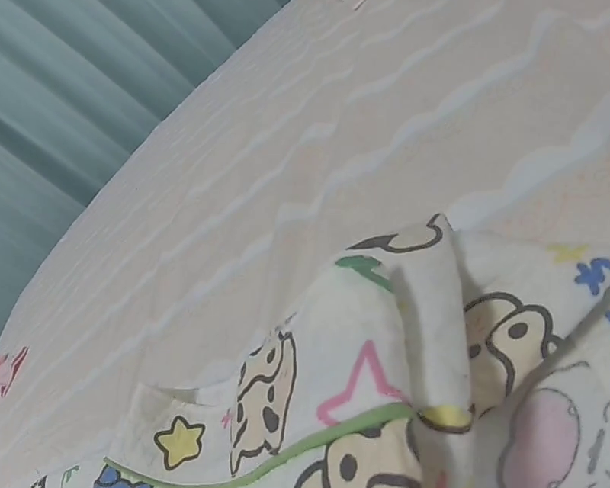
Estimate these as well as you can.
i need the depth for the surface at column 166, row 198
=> Roughly 45.8 cm
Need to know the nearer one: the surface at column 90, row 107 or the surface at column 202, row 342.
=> The surface at column 202, row 342
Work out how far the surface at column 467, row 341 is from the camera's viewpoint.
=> Roughly 9.1 cm
